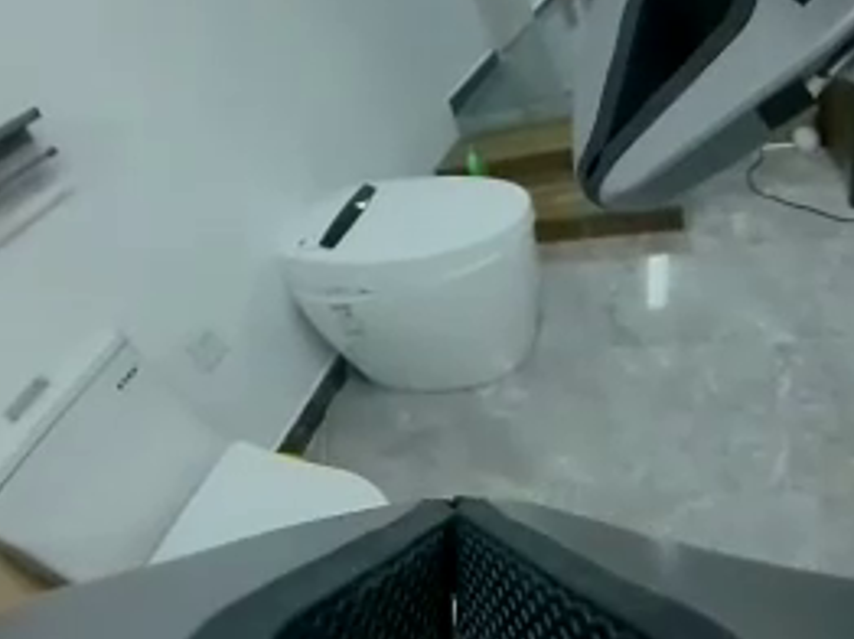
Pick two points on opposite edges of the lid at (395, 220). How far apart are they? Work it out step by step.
Physical span ≈ 58.3 cm
Edges: (302, 230), (529, 208)
Apparent span = √((529 - 302)² + (230 - 208)²) = 228 px
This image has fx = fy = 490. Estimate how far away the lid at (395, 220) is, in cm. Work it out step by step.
Depth = focal length · physical span / apparent span = 490 · 58.3 / 228 = 125.3 cm
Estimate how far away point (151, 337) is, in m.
0.99
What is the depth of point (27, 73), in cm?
76.2
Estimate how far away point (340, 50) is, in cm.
164.4
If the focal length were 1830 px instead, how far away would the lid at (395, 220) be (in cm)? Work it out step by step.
Depth = focal length · physical span / apparent span = 1830 · 58.3 / 228 = 467.9 cm
